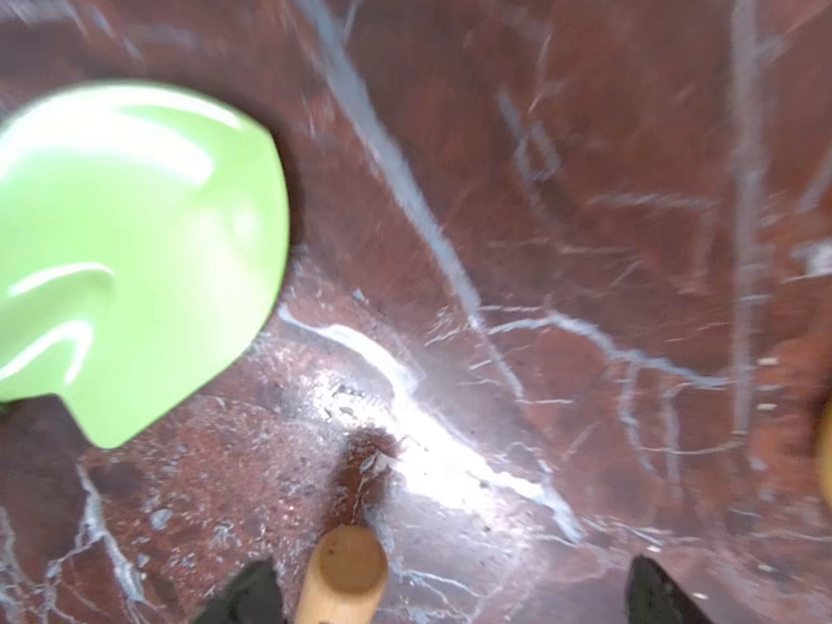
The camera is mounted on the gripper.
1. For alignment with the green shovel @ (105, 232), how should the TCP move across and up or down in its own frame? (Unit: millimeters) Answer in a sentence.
The in-plane displacement from the gripper axis to the green shovel @ (105, 232) amounts to 93 mm left and 47 mm up.
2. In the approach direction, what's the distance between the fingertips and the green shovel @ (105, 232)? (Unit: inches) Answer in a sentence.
Counting only the direction the gripper points, the green shovel @ (105, 232) is ahead of the jaw tips by 2.5 in.
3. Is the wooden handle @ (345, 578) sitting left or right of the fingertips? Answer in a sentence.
Compared with the jaws, the wooden handle @ (345, 578) is off to the left.
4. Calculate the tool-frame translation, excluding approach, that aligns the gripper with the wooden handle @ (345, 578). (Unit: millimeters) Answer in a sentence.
The alignment correction needed for the wooden handle @ (345, 578) in the end effector's frame is 29 mm left and 33 mm down.
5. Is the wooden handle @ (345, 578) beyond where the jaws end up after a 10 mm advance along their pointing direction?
Yes.
